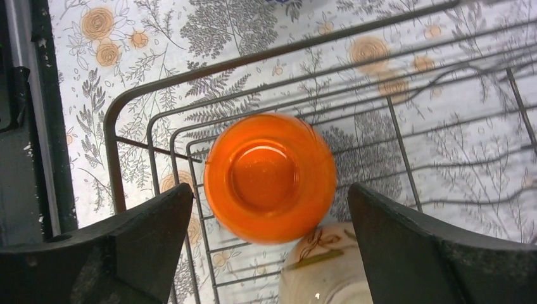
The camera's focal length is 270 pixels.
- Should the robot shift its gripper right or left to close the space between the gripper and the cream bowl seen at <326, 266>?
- right
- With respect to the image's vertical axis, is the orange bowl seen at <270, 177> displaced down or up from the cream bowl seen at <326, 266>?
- up
